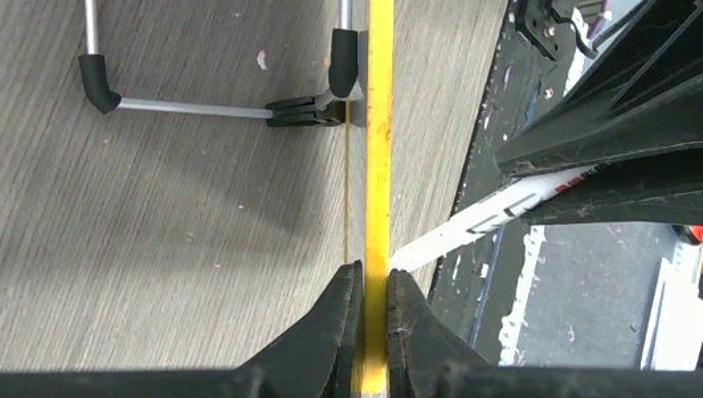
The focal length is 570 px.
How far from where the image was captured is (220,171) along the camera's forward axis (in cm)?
31.2

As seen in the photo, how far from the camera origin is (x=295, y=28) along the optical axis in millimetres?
340

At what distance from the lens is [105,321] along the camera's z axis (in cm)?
27.6

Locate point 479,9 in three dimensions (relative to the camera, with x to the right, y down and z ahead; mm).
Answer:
(103, -151, 455)

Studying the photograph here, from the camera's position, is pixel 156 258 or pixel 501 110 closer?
pixel 156 258

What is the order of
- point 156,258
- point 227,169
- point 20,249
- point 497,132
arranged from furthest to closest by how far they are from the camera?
point 497,132, point 227,169, point 156,258, point 20,249

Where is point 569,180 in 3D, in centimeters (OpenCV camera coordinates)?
(6.5, -0.6, 16.8)

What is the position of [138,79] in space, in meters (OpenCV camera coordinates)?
(-0.102, -0.057, 0.282)

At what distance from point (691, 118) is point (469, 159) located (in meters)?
0.327

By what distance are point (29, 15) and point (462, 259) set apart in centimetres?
32.9

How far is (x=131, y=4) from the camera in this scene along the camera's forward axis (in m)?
0.279

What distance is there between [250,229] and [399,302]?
22.1cm

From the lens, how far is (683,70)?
0.148 m

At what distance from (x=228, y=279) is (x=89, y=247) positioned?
75 millimetres

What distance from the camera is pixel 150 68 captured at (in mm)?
285

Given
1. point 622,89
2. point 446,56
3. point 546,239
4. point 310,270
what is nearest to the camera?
point 622,89

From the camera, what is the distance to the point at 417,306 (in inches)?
4.44

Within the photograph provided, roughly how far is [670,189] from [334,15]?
26.0 cm

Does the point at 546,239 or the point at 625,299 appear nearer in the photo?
the point at 546,239

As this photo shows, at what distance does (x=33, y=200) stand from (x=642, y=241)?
0.652 metres

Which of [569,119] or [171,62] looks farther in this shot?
[171,62]

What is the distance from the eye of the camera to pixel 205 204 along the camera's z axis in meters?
0.307

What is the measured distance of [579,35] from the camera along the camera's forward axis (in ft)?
1.773
